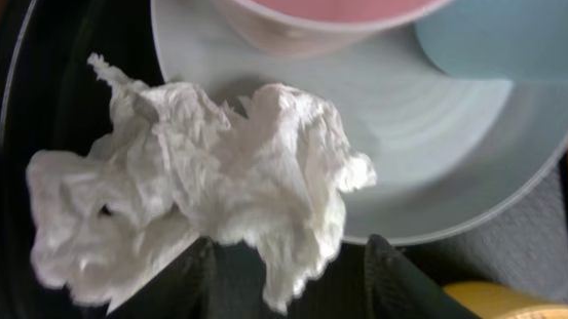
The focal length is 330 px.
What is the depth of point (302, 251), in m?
0.098
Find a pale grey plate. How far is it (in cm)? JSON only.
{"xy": [461, 138], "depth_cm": 15.9}
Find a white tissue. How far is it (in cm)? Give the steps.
Pixel: (196, 171)
Edge pixels: (28, 170), (344, 221)
Apparent size = √((344 − 28)² + (221 − 170)²) = 320 px
Actual size ≈ 11.2 cm
Distance from the camera = focal length × actual size / apparent size = 330 × 11.2 / 320 = 11.5 cm
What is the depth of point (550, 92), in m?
0.152
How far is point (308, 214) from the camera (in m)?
0.099
